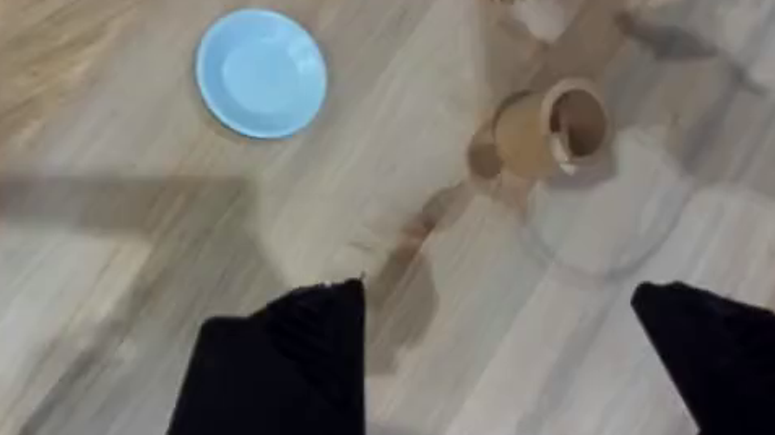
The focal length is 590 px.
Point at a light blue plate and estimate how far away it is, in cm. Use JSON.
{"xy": [262, 73], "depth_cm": 37.0}
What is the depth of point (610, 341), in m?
0.458
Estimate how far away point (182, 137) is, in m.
0.359
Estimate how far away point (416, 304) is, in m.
0.408
